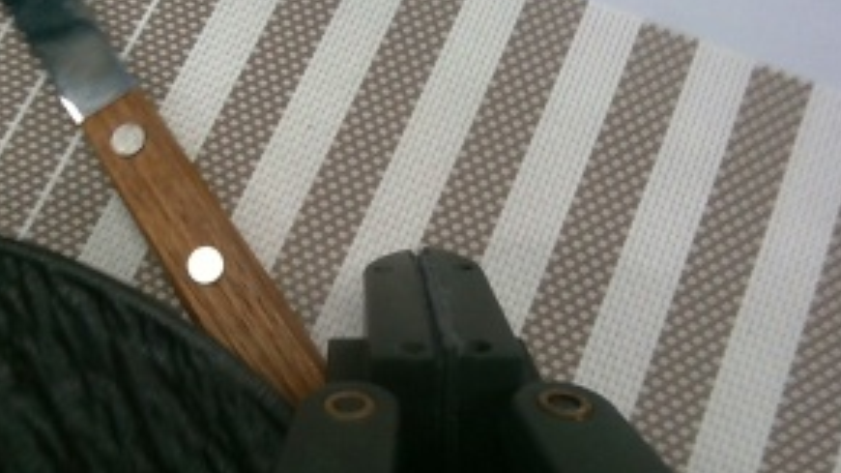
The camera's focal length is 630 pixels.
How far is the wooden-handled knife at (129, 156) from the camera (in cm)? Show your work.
Physical size ≈ 1.3 cm
Edges: (105, 173), (168, 131)
Size in pixels = √((168 - 105)² + (173 - 131)²) = 76 px
Distance from the camera = focal length · physical size / size in pixels = 630 · 1.3 / 76 = 10.8 cm
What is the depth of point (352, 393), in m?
0.073
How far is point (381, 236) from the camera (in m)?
0.115
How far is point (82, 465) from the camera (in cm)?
9.3
